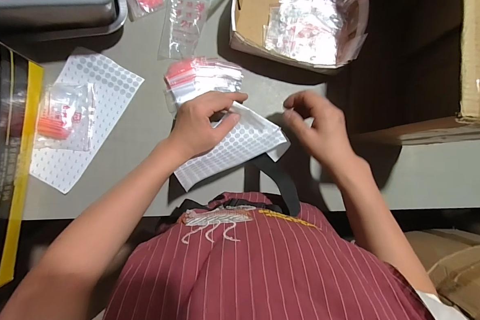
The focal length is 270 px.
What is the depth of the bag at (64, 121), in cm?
44.9
